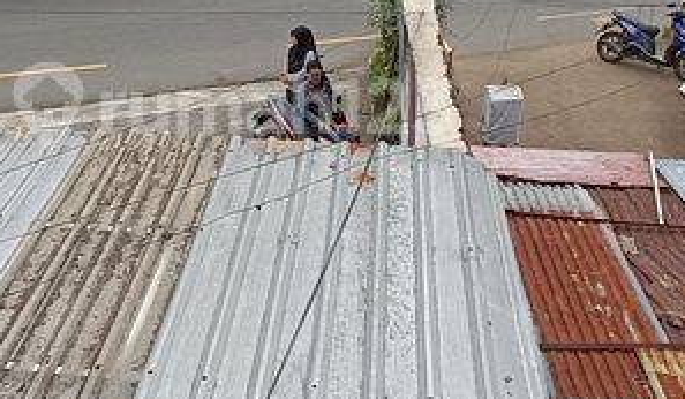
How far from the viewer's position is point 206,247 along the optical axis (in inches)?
148

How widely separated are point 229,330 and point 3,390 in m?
0.79

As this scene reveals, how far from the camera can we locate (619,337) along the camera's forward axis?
3.88m

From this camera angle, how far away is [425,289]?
3605 millimetres

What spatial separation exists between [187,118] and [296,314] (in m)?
7.16

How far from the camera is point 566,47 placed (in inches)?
484

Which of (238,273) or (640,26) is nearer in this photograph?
(238,273)

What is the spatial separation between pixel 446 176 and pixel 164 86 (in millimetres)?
7371

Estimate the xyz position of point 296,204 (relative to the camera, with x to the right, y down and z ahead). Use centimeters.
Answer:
(-21, 2, 409)

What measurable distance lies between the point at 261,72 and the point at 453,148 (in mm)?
7052

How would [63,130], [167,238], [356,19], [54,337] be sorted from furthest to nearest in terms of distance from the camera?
[356,19] → [63,130] → [167,238] → [54,337]

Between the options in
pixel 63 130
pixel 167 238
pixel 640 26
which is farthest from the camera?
pixel 640 26

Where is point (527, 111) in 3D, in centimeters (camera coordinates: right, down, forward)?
(191, -94, 1006)

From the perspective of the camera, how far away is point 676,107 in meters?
10.2

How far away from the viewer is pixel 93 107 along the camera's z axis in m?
10.5

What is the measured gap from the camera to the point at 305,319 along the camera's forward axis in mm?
3381

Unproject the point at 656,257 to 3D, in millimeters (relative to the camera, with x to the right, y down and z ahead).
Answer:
(1432, 251, 4563)

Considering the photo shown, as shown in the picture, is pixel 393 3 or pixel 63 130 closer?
pixel 63 130

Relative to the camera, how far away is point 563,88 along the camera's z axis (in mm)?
10763

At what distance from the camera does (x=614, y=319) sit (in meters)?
3.99

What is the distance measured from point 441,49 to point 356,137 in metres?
1.60

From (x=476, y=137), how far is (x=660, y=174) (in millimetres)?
3549

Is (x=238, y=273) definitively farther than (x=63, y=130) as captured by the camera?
No
